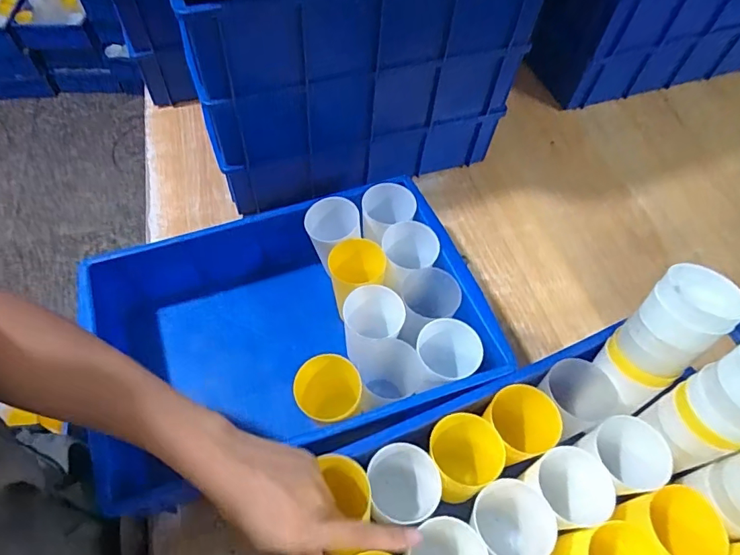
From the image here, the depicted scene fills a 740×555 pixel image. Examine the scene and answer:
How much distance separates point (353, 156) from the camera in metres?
0.672

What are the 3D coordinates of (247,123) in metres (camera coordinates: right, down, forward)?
(-0.148, -0.184, 0.565)

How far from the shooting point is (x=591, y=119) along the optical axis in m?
0.837

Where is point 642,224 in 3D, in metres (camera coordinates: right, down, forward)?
(0.392, -0.076, 0.731)

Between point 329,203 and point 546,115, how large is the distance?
0.459 metres

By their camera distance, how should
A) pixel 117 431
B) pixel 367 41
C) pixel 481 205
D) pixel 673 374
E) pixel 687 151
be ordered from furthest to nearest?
pixel 687 151, pixel 481 205, pixel 367 41, pixel 673 374, pixel 117 431

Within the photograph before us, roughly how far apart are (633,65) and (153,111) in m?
0.781

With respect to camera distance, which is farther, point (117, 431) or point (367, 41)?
point (367, 41)

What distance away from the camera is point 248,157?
23.97 inches

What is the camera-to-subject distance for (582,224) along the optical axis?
2.367 feet

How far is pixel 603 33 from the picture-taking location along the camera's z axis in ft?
2.374

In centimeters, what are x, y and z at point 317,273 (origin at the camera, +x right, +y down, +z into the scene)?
(-7.0, -0.6, 62.7)

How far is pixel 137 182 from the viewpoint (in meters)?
1.673

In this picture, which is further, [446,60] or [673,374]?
[446,60]

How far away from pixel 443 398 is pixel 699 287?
0.787 ft

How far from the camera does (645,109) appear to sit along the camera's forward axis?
2.819 feet

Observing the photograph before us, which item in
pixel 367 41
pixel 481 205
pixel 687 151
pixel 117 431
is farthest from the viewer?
pixel 687 151

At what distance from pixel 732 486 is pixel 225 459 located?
39.7 centimetres

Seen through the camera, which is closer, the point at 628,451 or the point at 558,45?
the point at 628,451

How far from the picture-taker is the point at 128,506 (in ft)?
1.303

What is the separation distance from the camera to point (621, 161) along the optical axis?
2.630 ft

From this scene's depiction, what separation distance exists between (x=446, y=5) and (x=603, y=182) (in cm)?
40.5

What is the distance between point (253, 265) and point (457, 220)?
0.992 feet
